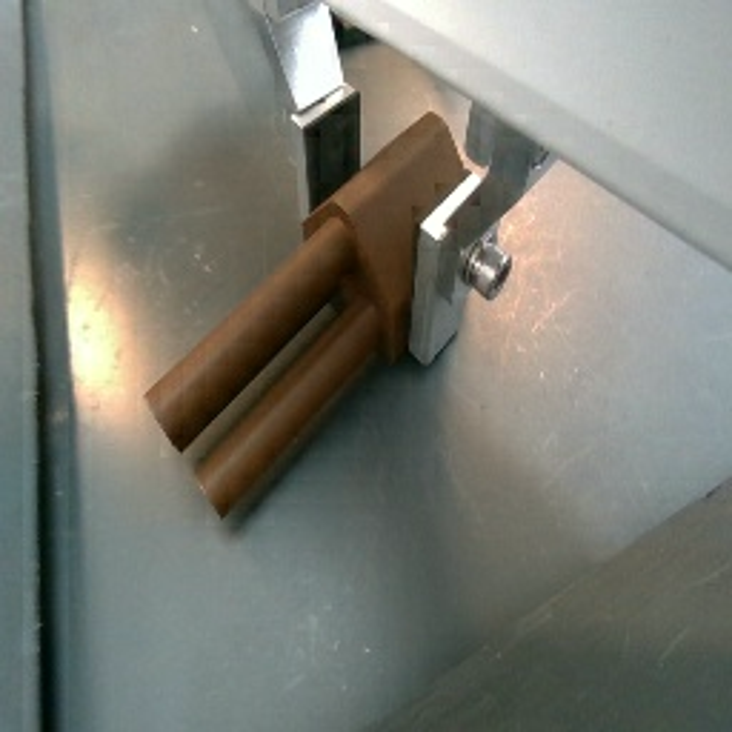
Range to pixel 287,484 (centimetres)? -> The camera depth at pixel 287,484 is 12.7 cm.
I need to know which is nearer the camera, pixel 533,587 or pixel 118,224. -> In the comparison between pixel 533,587 and pixel 118,224, the closer to the camera is pixel 533,587.
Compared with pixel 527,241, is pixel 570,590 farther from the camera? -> No
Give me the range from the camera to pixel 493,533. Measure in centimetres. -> The z-distance from the camera to pixel 493,533 is 11.8 cm.
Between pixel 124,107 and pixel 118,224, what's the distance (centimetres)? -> Pixel 124,107 and pixel 118,224 are 6.4 cm apart.
